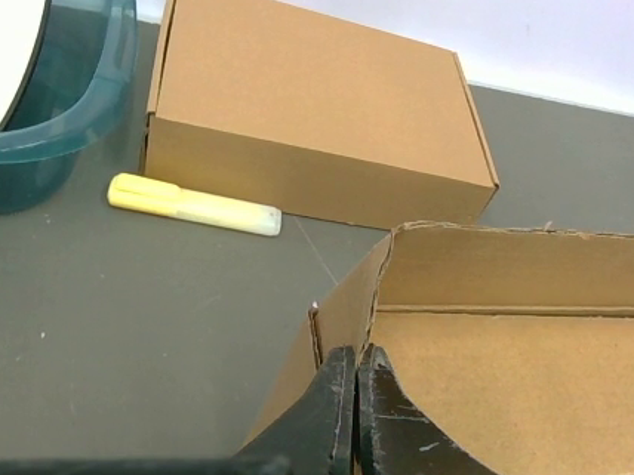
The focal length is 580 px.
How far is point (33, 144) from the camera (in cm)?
29.6
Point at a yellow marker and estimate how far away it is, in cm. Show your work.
Pixel: (131, 191)
Edges: (110, 187), (280, 221)
Apparent span = √((280 - 110)² + (221 - 187)²) = 173 px
True span ≈ 11.6 cm
Distance from the camera = focal length × true span / apparent span = 580 × 11.6 / 173 = 38.9 cm
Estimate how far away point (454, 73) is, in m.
0.52
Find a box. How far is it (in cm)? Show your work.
Pixel: (305, 113)
Edges: (152, 74), (490, 154)
Apparent span = √((490 - 152)² + (154 - 74)²) = 347 px
True span ≈ 26.0 cm
Distance from the camera = focal length × true span / apparent span = 580 × 26.0 / 347 = 43.5 cm
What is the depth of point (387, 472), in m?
0.07
